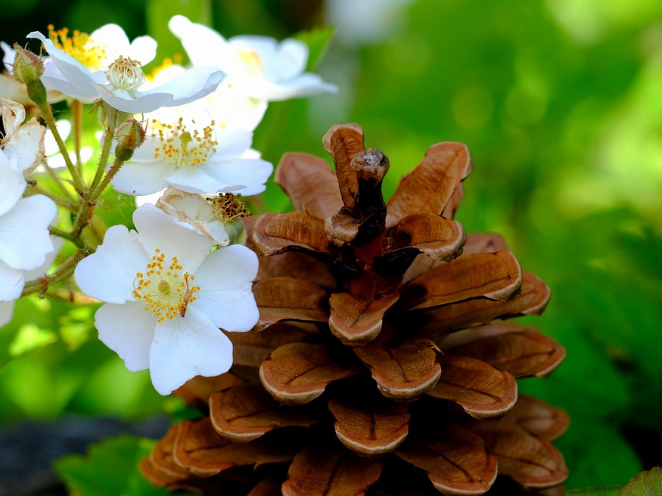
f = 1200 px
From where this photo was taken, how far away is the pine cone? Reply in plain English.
It's about 0.227 metres away.
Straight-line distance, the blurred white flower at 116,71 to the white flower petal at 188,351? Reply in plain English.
Best guess: 0.053 metres.
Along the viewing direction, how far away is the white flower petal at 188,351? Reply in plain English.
Its depth is about 0.216 metres.
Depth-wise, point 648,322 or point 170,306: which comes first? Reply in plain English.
Looks like point 170,306.
